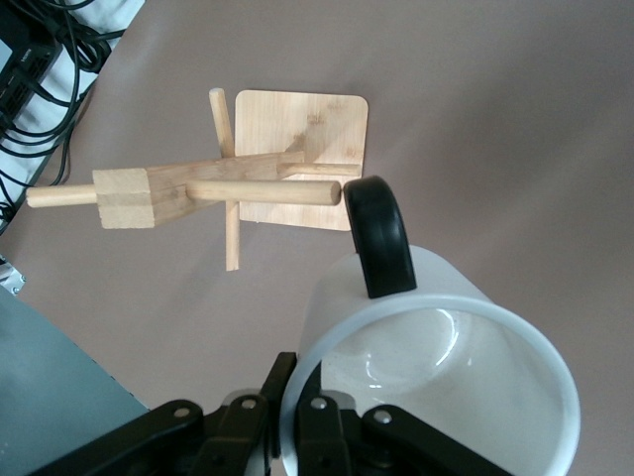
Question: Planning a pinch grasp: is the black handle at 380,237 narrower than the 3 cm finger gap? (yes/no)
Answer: Yes

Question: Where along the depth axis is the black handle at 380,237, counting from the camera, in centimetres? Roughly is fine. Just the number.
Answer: 12

